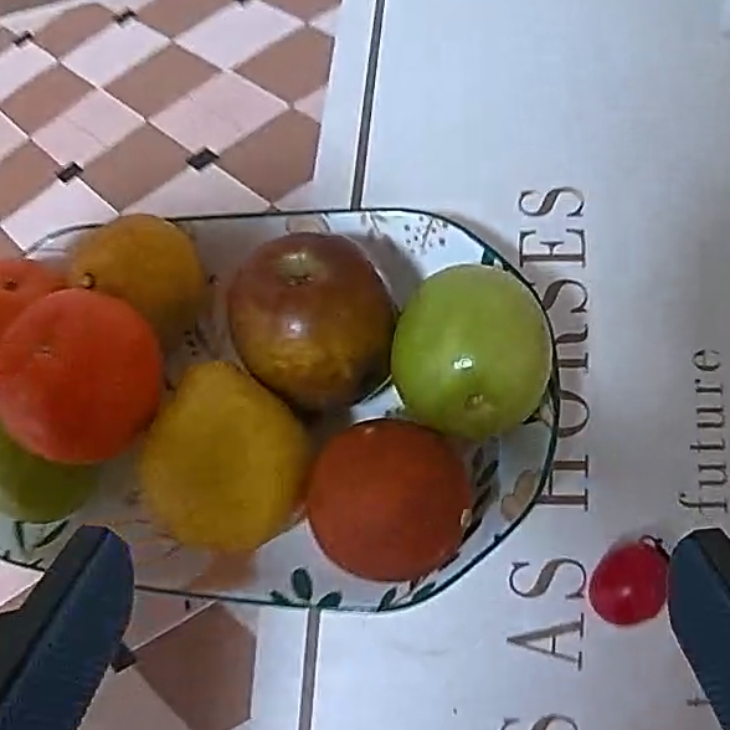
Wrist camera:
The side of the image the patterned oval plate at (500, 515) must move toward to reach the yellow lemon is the left.
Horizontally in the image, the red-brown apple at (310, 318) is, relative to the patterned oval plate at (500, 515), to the left.
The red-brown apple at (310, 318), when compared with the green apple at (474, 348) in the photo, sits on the left.
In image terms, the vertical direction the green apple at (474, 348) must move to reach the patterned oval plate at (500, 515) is down.
